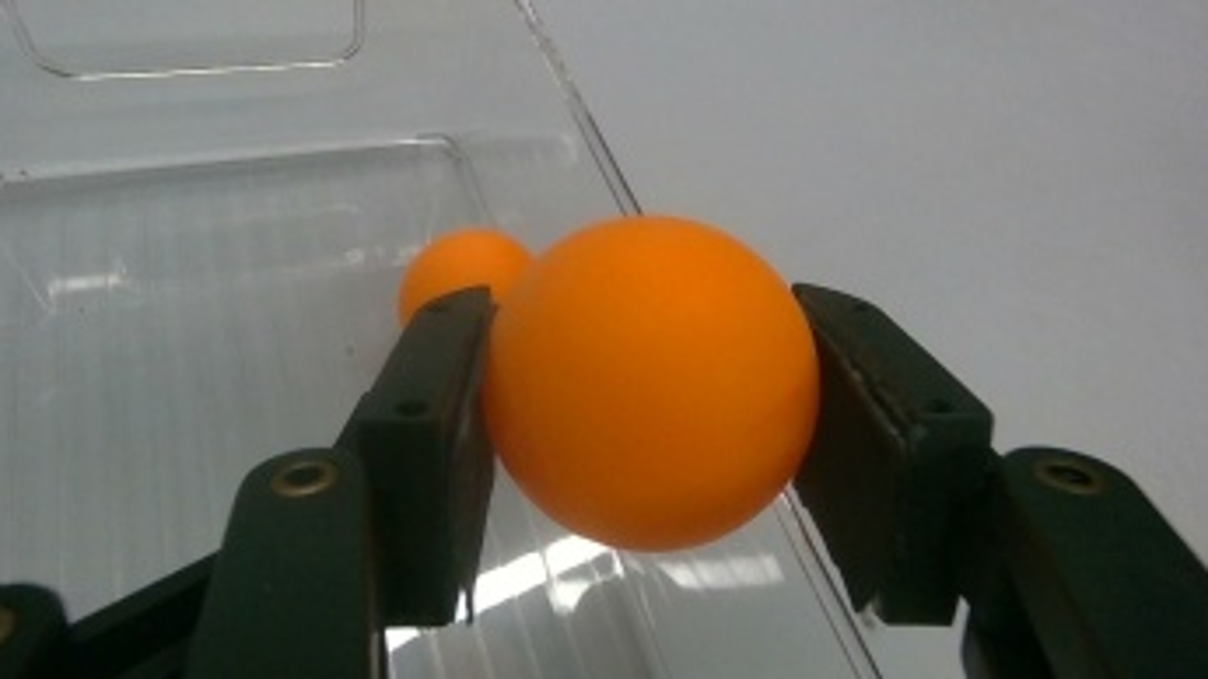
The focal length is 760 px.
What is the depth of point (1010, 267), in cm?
29.4
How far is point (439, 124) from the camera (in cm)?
27.3
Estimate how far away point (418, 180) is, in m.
0.25
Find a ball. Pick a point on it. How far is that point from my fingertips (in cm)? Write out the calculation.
Where the fingertips would meet: pixel (632, 351), depth ≈ 11.4 cm
Ball: pixel (649, 383), depth ≈ 7.0 cm
Ahead = object depth - fingertip depth = 7.0 - 11.4 = -4.4 cm
Right of the fingertips ≈ -0.2 cm
Down from the fingertips ≈ 0.0 cm
Straight-line distance = √(ahead² + right² + down²) = √((-4.4)² + (-0.2)² + 0.0²) = 4.4 cm
